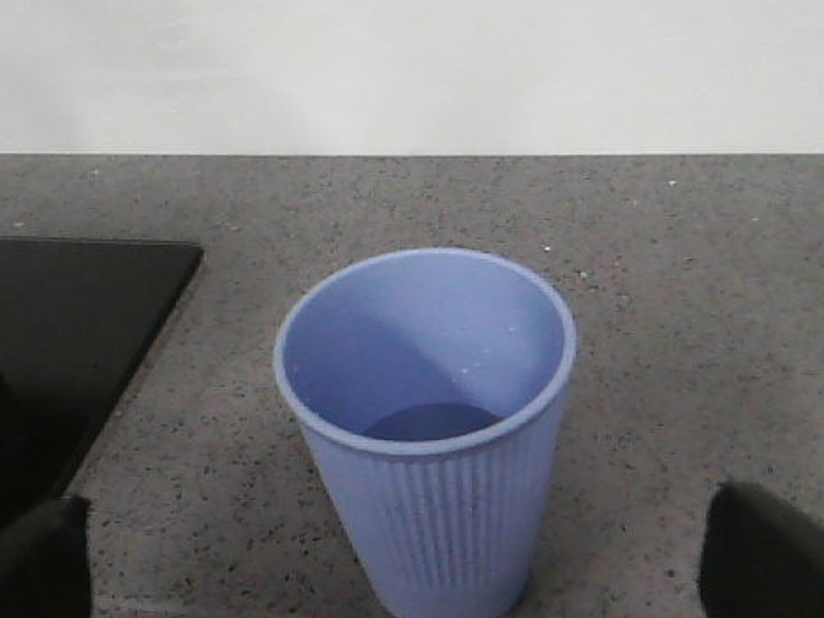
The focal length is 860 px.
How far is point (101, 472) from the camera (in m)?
0.352
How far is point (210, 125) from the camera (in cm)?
53.7
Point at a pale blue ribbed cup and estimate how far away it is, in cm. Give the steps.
Location: (425, 360)
Opposite edges: (381, 255), (527, 572)
Size in the image = sqrt((527 - 381)^2 + (572 - 255)^2) = 349 px
Physical size: about 10.9 cm
Distance from the camera = focal length * physical size / size in the image = 860 * 10.9 / 349 = 26.9 cm
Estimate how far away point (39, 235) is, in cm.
49.3
